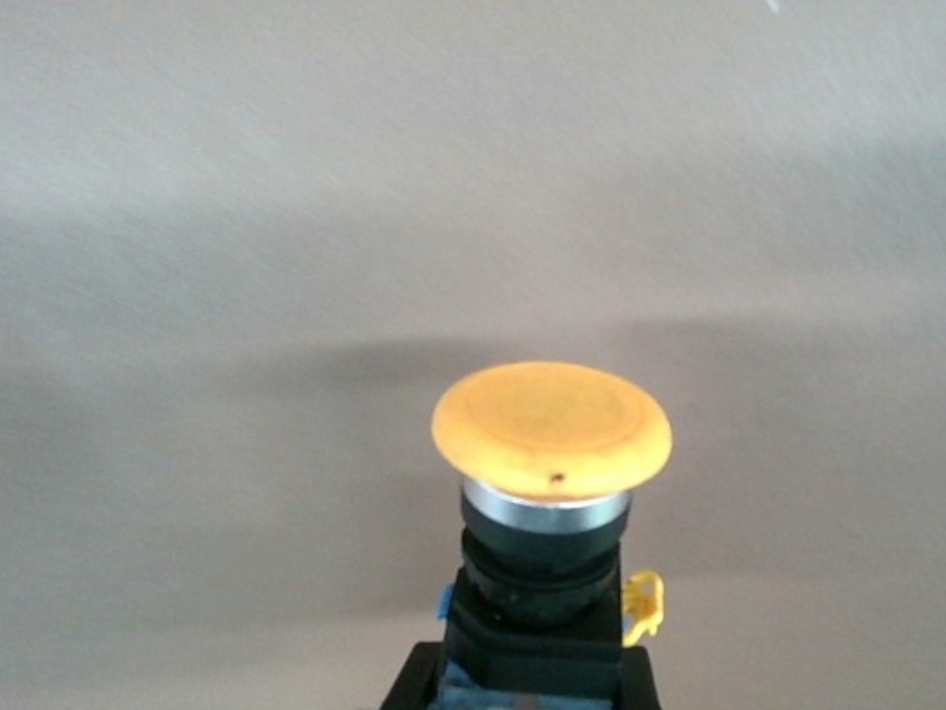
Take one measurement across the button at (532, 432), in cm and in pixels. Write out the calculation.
Actual size ≈ 3.8 cm
Endpoints: (432, 432), (672, 432)
Size in pixels = 672 - 432 = 240 px
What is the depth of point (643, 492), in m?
0.216
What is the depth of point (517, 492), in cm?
10.3
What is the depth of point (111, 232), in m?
0.188
